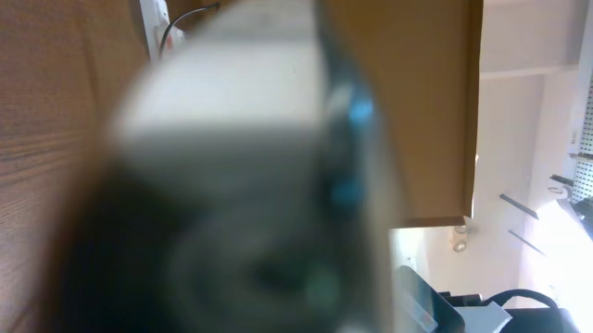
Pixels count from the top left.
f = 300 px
The point at (x=487, y=163) is how far from the camera? Roughly is fine. Answer: Its depth is about 2.4 m.
Tell me the distance between the camera and the point at (x=496, y=188). Roughly is fine. Answer: The camera is 2.5 m from the point at (x=496, y=188).
How far is the point at (x=489, y=141) from me, looking through this camera? Roughly is fine. Answer: Depth: 2.4 m.
What's the depth to the point at (x=534, y=113)? Roughly is fine. Answer: 2.3 m or so.
Depth to the point at (x=133, y=60), please. Roughly is fine. Answer: That's 0.5 m.
which is nearer, the point at (x=29, y=146) or the point at (x=498, y=39) Answer: Pretty sure it's the point at (x=29, y=146).
How far does the point at (x=534, y=113) sit from the point at (x=29, y=146)? Roughly is fine. Answer: About 2.9 m apart.
Work out how far the point at (x=489, y=141) is from the point at (x=496, y=188). Roughly is fine. Answer: approx 0.4 m
